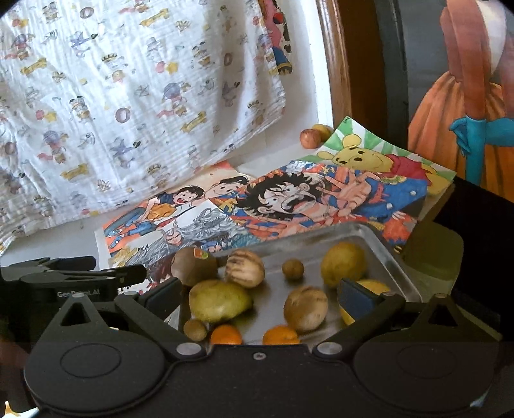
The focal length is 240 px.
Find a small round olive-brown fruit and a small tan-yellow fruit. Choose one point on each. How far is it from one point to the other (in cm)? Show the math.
Small round olive-brown fruit: pixel (293, 269), depth ≈ 30.4 cm
Small tan-yellow fruit: pixel (245, 267), depth ≈ 28.7 cm
Offset across the image ≈ 6.1 cm
Depth offset = 30.4 - 28.7 = 1.7 cm
Total distance = √(offset across the image² + depth offset²) = √(6.1² + 1.7²) = 6.3 cm
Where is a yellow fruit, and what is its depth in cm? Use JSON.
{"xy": [345, 260], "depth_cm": 25.6}
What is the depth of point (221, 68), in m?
0.50
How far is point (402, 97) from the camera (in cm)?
64.6
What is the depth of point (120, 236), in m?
0.47
